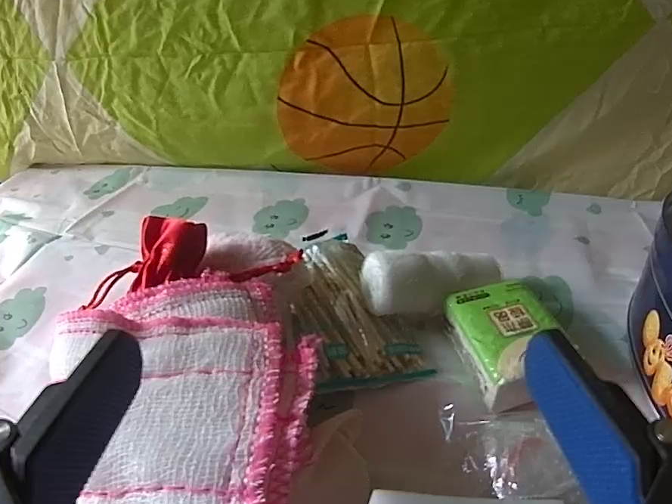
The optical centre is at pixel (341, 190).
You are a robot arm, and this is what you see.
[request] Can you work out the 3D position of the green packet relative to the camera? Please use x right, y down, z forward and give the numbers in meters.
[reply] (0.080, 0.059, 0.212)
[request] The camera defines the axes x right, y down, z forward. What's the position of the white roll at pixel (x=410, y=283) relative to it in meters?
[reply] (0.041, 0.042, 0.233)
